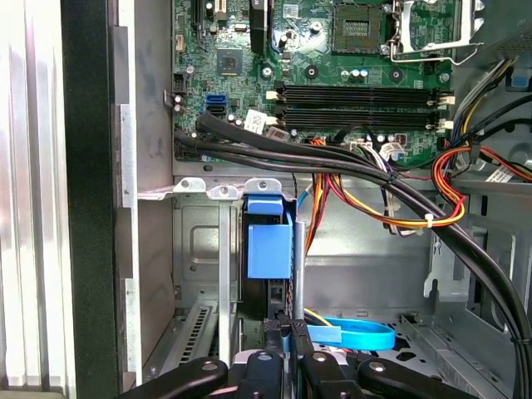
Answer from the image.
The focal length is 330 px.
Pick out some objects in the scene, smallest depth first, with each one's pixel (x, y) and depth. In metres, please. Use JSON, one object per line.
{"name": "blue plastic drive caddy", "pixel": [269, 246], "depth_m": 0.156}
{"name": "blue plastic strap", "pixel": [320, 334], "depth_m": 0.159}
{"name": "blue plastic strap", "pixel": [356, 334], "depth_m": 0.159}
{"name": "black cable bundle", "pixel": [263, 153], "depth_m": 0.220}
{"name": "green motherboard", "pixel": [330, 44], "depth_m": 0.284}

